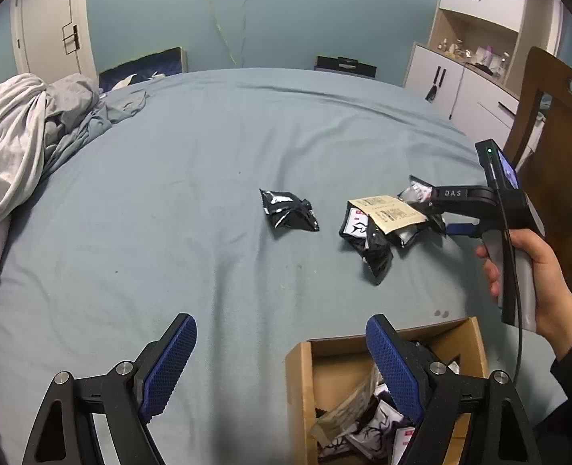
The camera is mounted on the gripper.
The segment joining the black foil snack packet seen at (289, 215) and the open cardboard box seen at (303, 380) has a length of 19.2 cm.
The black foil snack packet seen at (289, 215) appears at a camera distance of 29.1 cm.
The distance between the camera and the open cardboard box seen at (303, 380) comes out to 13.6 cm.
